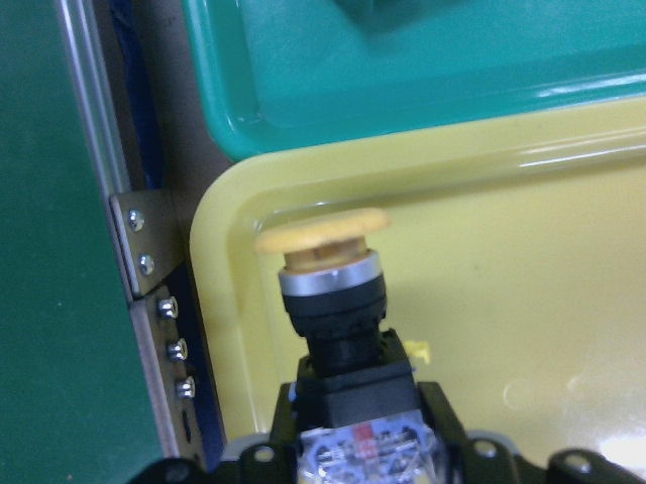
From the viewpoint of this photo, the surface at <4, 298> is 5.7 inches away.
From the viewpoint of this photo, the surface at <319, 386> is 5.3 inches away.
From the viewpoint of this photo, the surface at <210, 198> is 7.2 inches away.
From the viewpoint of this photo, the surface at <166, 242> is 7.3 inches away.
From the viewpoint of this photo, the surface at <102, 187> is 5.6 inches away.
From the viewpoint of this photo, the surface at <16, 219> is 5.6 inches away.
